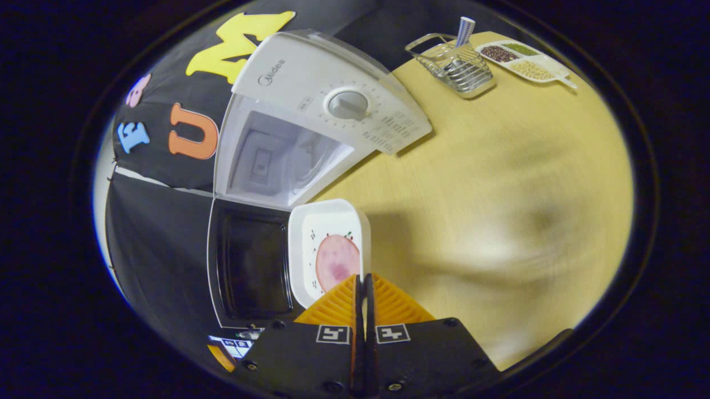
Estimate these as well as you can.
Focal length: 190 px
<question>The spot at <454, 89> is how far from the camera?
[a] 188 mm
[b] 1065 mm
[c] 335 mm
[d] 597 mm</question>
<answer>a</answer>
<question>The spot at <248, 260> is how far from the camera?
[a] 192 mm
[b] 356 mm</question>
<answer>b</answer>
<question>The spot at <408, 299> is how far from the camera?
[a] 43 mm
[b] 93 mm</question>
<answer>b</answer>
